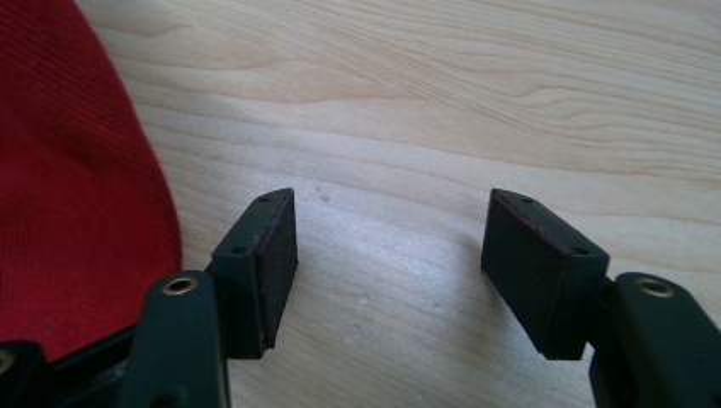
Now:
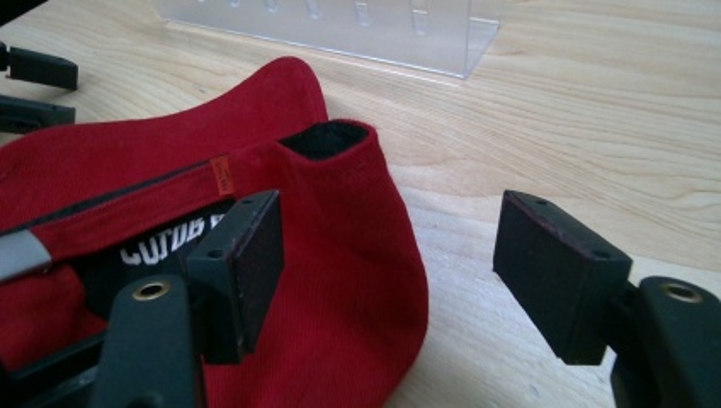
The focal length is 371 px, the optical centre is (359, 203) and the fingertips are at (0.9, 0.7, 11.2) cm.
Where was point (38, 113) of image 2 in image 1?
out of view
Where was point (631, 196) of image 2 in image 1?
[480, 95]
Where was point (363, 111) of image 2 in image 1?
[171, 6]
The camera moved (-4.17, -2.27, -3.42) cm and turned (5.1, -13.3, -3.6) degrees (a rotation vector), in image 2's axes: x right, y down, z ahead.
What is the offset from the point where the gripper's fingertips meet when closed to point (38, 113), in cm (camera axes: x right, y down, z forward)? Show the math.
Match in image 1: out of view, so can't triangulate
Depth by eye: about 24.1 cm
Right of the camera: about -21.1 cm
Down from the camera: about -6.0 cm
From the fingertips = (right, down, depth) - fingertips = (-21.1, -6.0, 24.1) - (0.9, 0.7, 11.2) = (-22.0, -6.7, 12.9) cm
Between the fingers? no
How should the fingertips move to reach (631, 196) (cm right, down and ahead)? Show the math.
Match in image 1: (480, 95)
Lens distortion: small
Without the rotation = (480, 95) rotated by (-5.1, 13.3, 3.6) degrees = (587, 131)
Shift in y = 131 - 196 = -65 px
Pixels from centre = 131 - 203 = -72 px
Depth = (focal length * move down - pixels from centre * move ahead) / shift = (371 * (-2.27) - (-72) * (-3.42)) / (-65) = (-842.17 - 246.24) / (-65) = -1088.41 / (-65) = 16.7 cm
Right of the camera: about 12.4 cm
Down from the camera: about -0.3 cm
From the fingertips = (right, down, depth) - fingertips = (12.4, -0.3, 16.7) - (0.9, 0.7, 11.2) = (11.5, -1.0, 5.5) cm
Between the fingers? no
